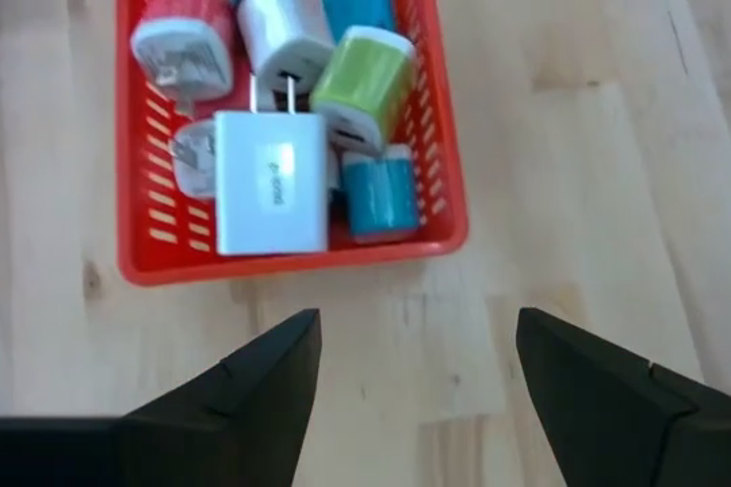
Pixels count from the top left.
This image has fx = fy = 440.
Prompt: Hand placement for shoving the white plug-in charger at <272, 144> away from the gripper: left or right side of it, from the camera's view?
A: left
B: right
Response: B

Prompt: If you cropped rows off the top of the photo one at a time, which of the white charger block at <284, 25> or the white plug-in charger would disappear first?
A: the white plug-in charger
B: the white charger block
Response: B

